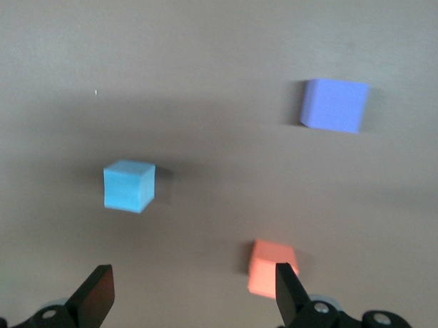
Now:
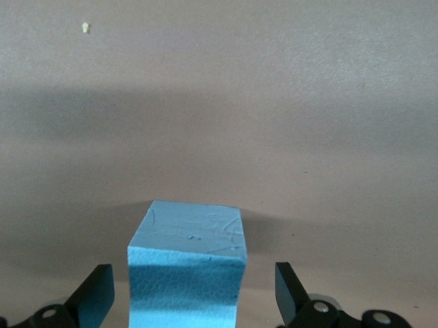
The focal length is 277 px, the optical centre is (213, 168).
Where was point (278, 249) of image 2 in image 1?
[176, 184]
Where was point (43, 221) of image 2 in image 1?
[80, 166]
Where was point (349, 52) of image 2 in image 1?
[194, 103]
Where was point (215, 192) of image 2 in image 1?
[148, 157]
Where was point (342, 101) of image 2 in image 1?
[194, 121]
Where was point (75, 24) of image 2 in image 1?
[95, 90]
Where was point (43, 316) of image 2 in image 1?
on the gripper
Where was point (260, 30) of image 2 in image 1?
[161, 94]
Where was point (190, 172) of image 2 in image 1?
[138, 148]
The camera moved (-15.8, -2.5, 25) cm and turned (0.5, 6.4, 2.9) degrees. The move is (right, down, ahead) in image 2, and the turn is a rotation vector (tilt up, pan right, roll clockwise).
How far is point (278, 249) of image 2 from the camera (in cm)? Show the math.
Same point in image 1: (176, 184)
Lens distortion: small
Corrected for the turn = (176, 184) rotated by (-0.5, -6.4, -2.9) degrees = (145, 189)
Disparity in x = 145 − 278 = -133 px
Pixels from centre = 145 − 213 = -68 px
Depth = (focal length × move right − pixels from centre × move ahead) ÷ disparity = (277 × (-15.8) − (-68) × 25) ÷ (-133) = (-4376.6 − (-1700)) ÷ (-133) = -2676.6 ÷ (-133) = 20.1 cm
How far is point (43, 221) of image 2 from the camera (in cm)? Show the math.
Same point in image 1: (80, 166)
Lens distortion: small
Corrected for the turn = (80, 166) rotated by (-0.5, -6.4, -2.9) degrees = (40, 176)
Disparity in y = 176 − 221 = -45 px
Pixels from centre = 176 − 168 = 8 px
Depth = (focal length × move down − pixels from centre × move ahead) ÷ disparity = (277 × (-2.5) − 8 × 25) ÷ (-45) = (-692.5 − 200) ÷ (-45) = -892.5 ÷ (-45) = 19.8 cm
